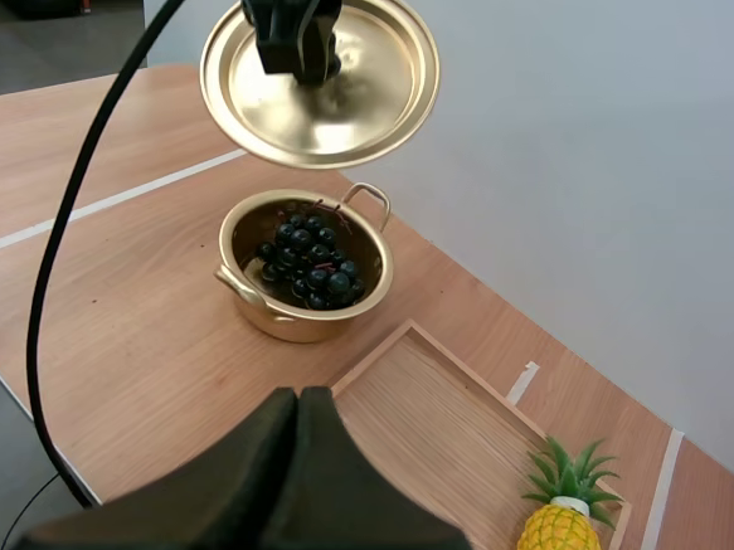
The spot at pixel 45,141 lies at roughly 21 in from the camera.
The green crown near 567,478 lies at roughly 15 in from the camera.
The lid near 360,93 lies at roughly 14 in from the camera.
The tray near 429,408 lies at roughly 18 in from the camera.
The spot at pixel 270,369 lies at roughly 17 in from the camera.
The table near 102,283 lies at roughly 17 in from the camera.
